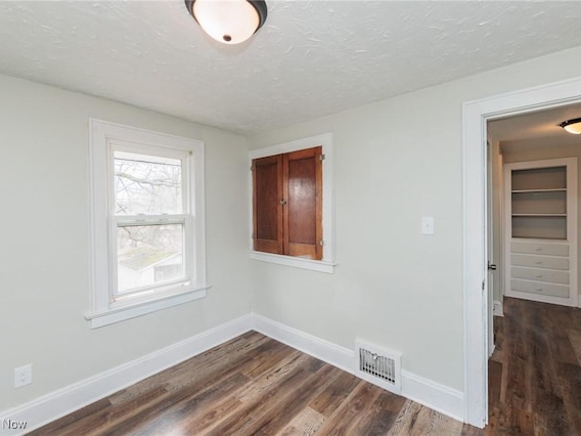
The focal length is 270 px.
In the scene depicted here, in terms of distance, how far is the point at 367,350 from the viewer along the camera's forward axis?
2209mm

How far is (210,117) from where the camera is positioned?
8.11 ft

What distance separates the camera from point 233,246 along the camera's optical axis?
302cm

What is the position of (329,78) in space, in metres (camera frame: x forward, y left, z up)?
(1.73, -0.26, 0.91)

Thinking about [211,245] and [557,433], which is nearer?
[557,433]

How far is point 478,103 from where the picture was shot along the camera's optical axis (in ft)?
5.49

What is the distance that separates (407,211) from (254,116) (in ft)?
5.16

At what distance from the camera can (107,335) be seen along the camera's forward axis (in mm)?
2105

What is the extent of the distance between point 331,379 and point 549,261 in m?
3.92

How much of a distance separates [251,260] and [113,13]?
249cm

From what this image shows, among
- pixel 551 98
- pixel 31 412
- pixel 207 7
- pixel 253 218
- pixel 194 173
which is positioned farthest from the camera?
pixel 253 218

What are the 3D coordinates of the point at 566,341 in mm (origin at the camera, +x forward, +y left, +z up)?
(2724, -2907, -1300)

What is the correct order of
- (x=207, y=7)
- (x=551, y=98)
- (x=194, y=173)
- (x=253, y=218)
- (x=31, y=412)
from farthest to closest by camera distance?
(x=253, y=218) > (x=194, y=173) > (x=31, y=412) > (x=551, y=98) > (x=207, y=7)

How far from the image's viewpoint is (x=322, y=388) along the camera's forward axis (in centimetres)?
212

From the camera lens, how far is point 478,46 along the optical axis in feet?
4.53

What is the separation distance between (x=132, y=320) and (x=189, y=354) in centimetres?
67

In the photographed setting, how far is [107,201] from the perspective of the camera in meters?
2.10

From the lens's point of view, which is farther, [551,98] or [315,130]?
[315,130]

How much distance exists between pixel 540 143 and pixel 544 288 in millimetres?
2121

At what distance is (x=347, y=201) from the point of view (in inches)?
91.4

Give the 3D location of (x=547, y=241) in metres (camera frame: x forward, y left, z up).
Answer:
(3.88, -3.86, -0.35)

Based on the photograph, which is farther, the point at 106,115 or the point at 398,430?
the point at 106,115

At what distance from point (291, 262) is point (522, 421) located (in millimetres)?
2062
